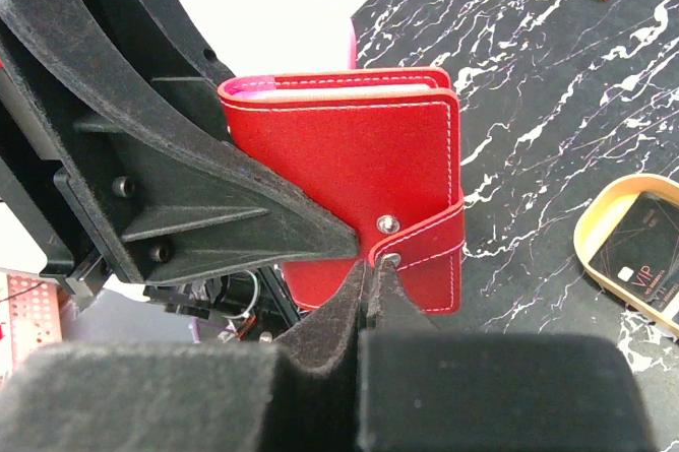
> Is the dark card at pixel (644, 248) the wrong answer to 'which is more to the left in this image, the dark card at pixel (644, 248) or the wallet?'
yes
> In image pixel coordinates, with x growing rightward, does the wallet have a larger x value than the dark card at pixel (644, 248)?
no
> If an ultrasonic sensor beside the lens pinged both, which echo would return last: the wallet or the dark card at pixel (644, 248)?
the dark card
